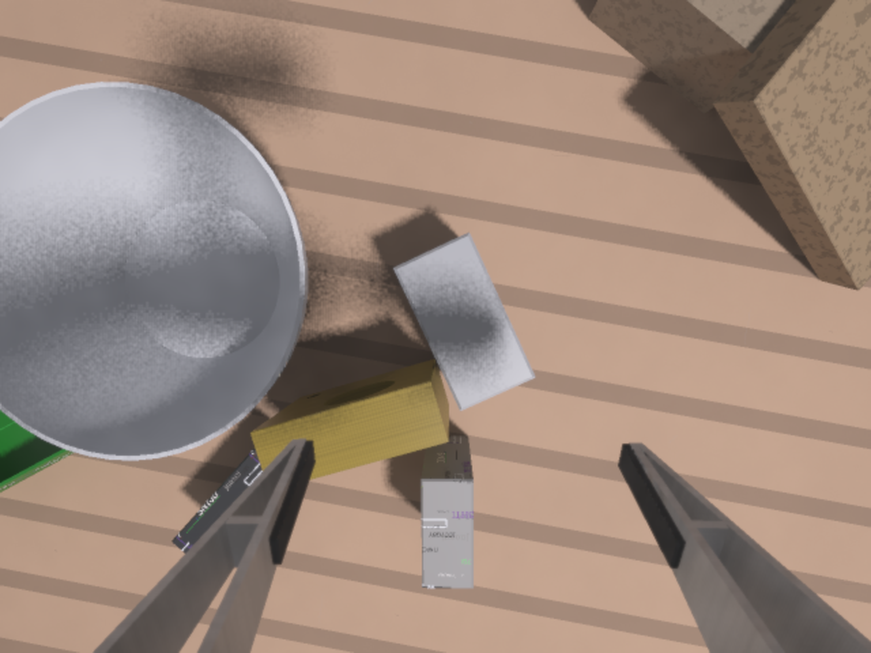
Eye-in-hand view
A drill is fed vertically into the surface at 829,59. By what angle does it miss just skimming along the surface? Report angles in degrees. 63
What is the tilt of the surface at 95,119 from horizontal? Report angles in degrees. 72
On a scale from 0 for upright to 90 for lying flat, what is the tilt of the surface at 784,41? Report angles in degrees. 27
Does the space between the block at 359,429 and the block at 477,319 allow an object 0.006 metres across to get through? no
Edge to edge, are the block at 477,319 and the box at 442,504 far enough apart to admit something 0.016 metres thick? yes
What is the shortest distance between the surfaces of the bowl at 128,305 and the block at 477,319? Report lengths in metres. 0.035
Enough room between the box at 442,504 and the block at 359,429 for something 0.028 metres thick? no
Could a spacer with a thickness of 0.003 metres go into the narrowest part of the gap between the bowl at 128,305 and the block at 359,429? yes
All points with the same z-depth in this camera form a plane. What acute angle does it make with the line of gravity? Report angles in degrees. 86
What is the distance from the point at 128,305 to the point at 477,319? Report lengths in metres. 0.189
